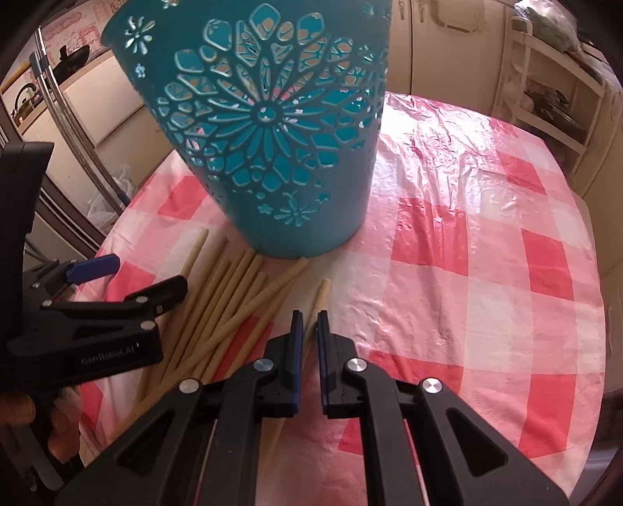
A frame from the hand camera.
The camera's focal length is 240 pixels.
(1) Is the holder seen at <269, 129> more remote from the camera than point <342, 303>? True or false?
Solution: false
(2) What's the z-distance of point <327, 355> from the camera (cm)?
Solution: It's about 8.4 cm away.
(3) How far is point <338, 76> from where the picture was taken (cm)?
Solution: That's 6.0 cm.
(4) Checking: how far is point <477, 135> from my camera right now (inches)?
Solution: Looks like 7.9 in.
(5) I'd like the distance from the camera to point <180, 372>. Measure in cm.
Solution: Maybe 11.7 cm.
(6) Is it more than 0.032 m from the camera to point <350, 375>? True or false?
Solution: true
